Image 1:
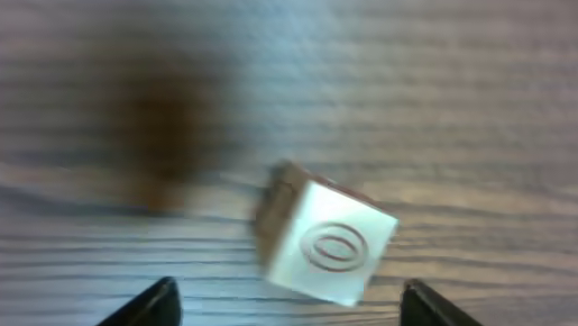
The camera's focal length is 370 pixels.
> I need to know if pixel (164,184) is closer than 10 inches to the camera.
yes
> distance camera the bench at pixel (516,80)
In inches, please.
5.6
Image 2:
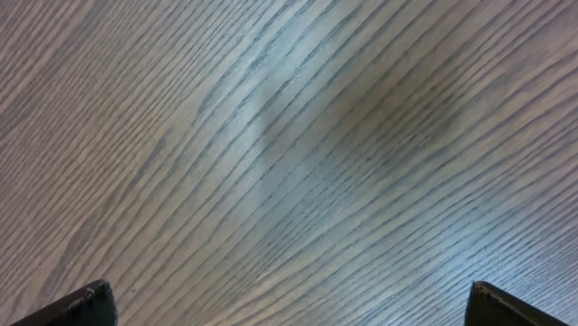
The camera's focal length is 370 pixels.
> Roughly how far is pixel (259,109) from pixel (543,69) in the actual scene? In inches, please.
6.6
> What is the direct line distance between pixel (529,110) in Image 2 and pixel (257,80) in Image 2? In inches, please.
6.5
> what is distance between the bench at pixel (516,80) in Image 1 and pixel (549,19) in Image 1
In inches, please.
1.0
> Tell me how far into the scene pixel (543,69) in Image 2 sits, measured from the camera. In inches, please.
8.2
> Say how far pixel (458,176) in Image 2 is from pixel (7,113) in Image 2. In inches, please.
12.4
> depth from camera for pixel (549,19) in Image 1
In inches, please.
5.5
